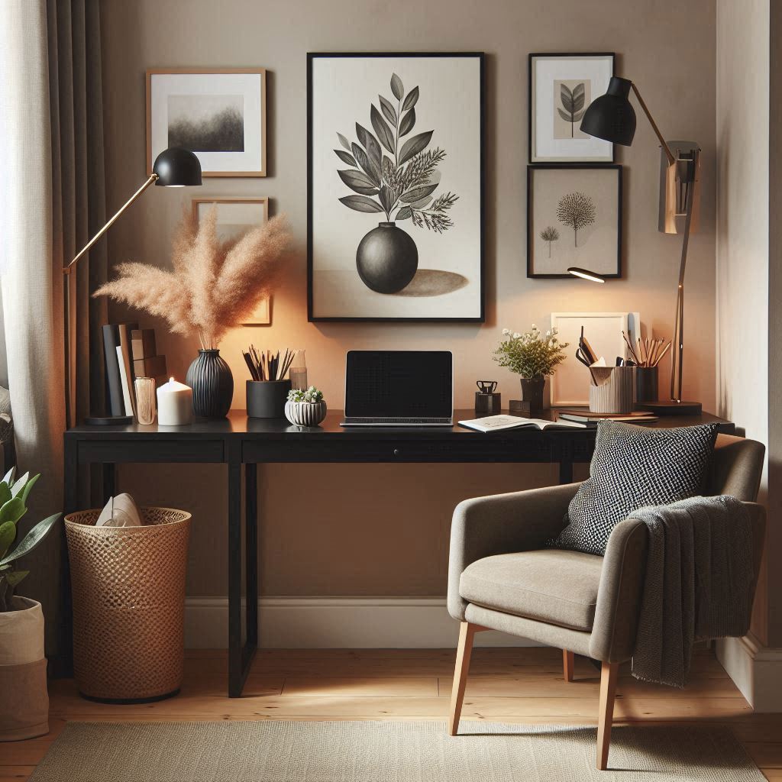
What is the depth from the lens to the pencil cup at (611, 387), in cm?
275.8
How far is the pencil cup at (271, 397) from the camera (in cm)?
285.2
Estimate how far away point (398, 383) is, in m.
2.816
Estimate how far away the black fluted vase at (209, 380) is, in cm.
284.2
